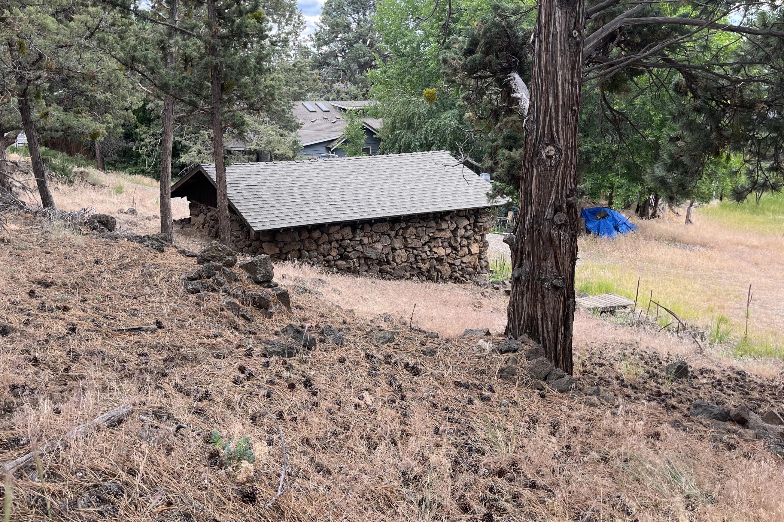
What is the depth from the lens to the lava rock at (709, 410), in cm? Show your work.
Opposite edges: (690, 407), (730, 413)
Real size across the view ≈ 36.6 cm
Apparent size = √((730 − 690)² + (413 − 407)²) = 40 px
Focal length ≈ 680 px
Depth = focal length × real size / apparent size = 680 × 36.6 / 40 = 622.2 cm
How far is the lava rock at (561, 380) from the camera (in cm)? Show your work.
Opposite edges: (549, 371), (573, 387)
Real size across the view ≈ 27.1 cm
Apparent size = √((573 − 549)² + (387 − 371)²) = 29 px
Depth = focal length × real size / apparent size = 680 × 27.1 / 29 = 635.4 cm
